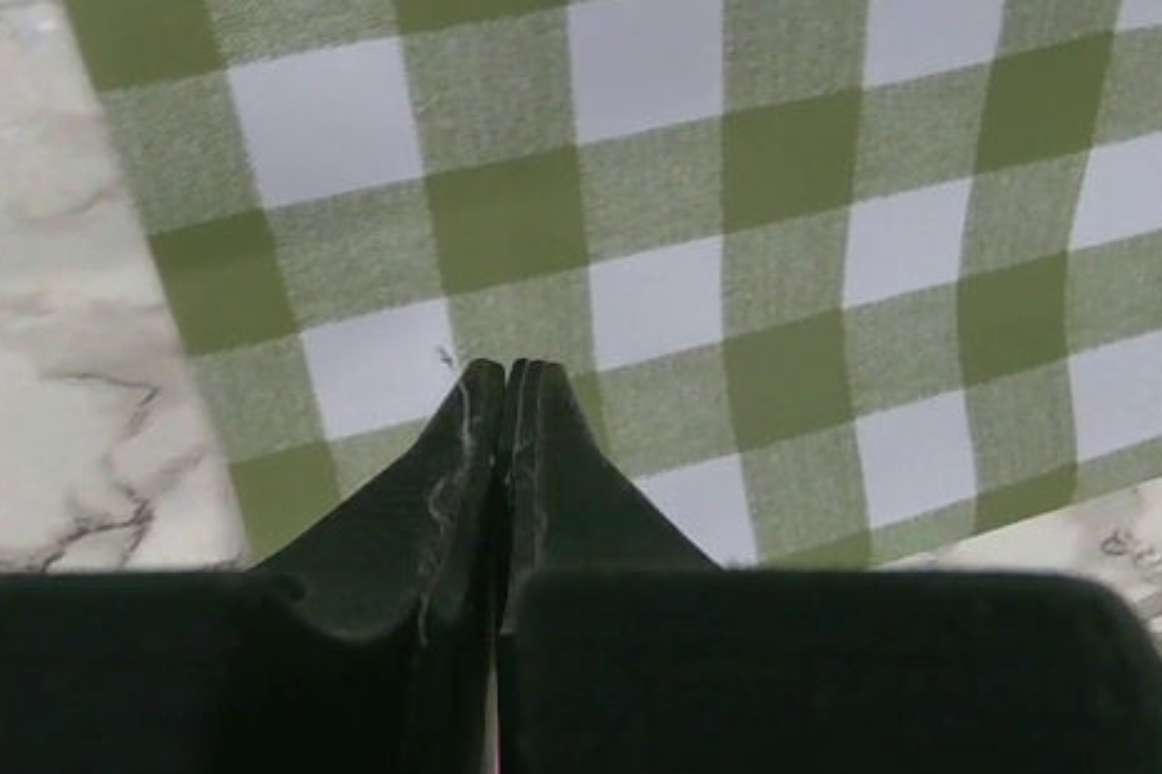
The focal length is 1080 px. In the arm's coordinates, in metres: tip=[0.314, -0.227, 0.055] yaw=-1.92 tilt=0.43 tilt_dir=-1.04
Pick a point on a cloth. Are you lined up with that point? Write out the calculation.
Cloth: at (899, 41)
Going straight down, the gripper lands at: (461, 248)
Offset right in the image ≈ 0.075 m
Offset up in the image ≈ 0.030 m
Image right, in the arm's axes = (cos(yaw), sin(yaw)) = (cos(-1.92), sin(-1.92)) = (-0.342, -0.940)
Image up, in the arm's axes = (-sin(yaw), cos(yaw)) = (0.940, -0.342)
Move = offset right * image right + offset up * image up = 0.075 * (-0.342, -0.940) + 0.030 * (0.940, -0.342) = (0.003, -0.081) m
Target = tip + move = (0.314, -0.227) + (0.003, -0.081) = (0.317, -0.308) m
Distance to move = sqrt(0.003^2 + (-0.081)^2) = 0.081 m
Lined up (within 0.02 m)? 0.081 >= 0.02, so no
